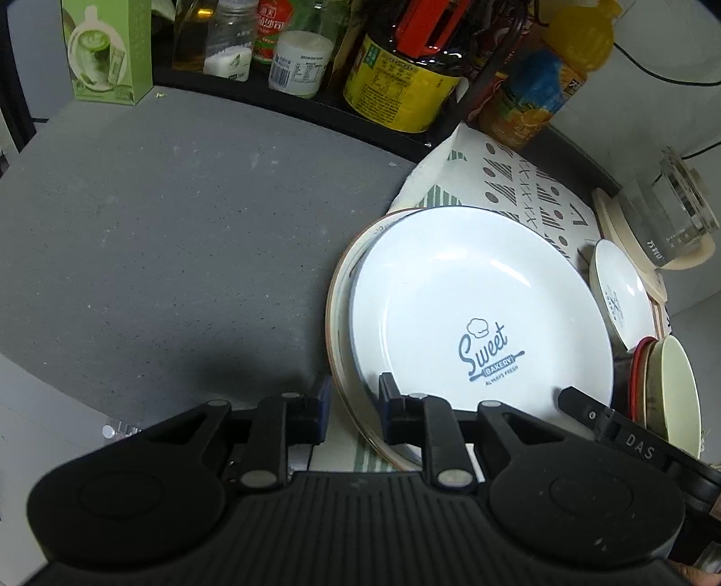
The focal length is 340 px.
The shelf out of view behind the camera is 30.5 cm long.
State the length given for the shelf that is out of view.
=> 30.5 cm
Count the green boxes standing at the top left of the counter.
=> One
Find the depth of pixel x=413, y=122. I need it in m.
=> approximately 0.277 m
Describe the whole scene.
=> A black gripper reaches over a grey counter where large white plates sit on a patterned cloth. Bottles and jars line a dark rack along the back, with a green box to their left. Small bowls and a clear glass vessel with a pale handle are on the right.
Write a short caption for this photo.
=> Gripper above plates on a grey kitchen counter
